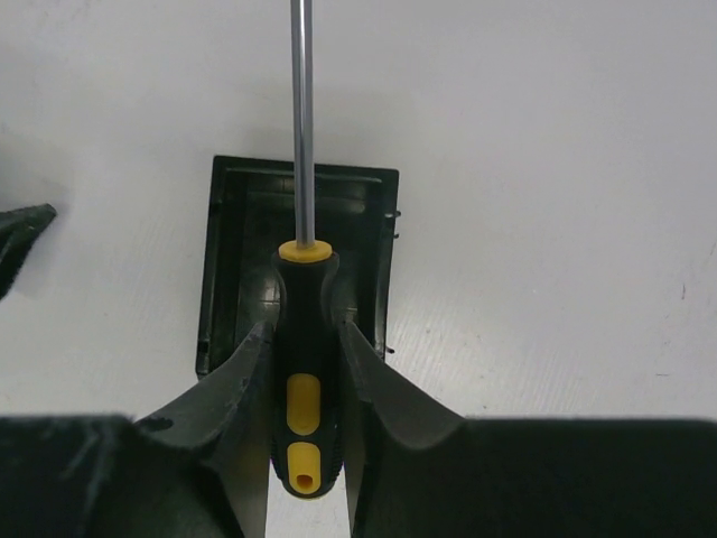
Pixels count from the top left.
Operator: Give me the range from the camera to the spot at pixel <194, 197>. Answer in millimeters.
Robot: 376
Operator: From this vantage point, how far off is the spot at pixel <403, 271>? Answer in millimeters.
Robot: 390
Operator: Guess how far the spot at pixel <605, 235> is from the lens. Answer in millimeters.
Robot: 403
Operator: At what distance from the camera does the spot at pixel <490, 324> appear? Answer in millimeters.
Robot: 396
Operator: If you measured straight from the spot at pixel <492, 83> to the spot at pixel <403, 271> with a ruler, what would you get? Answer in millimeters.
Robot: 165
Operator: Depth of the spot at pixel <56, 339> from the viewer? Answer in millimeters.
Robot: 367
